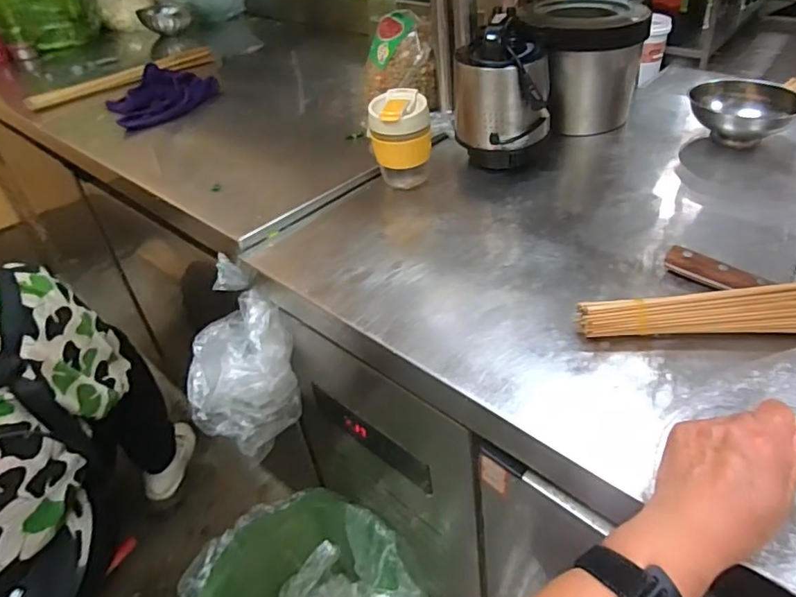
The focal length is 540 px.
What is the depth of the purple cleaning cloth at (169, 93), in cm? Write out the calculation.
Edges: (124, 130), (213, 76)
Physical span ≈ 20.0 cm
Apparent span = √((213 - 124)² + (130 - 76)²) = 104 px
Distance from the camera = focal length · physical span / apparent span = 540 · 20.0 / 104 = 103.8 cm
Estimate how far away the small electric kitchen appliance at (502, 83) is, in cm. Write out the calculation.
Edges: (503, 14), (507, 170)
Physical span ≈ 22.4 cm
Apparent span = √((507 - 503)² + (170 - 14)²) = 156 px
Distance from the camera = focal length · physical span / apparent span = 540 · 22.4 / 156 = 77.5 cm
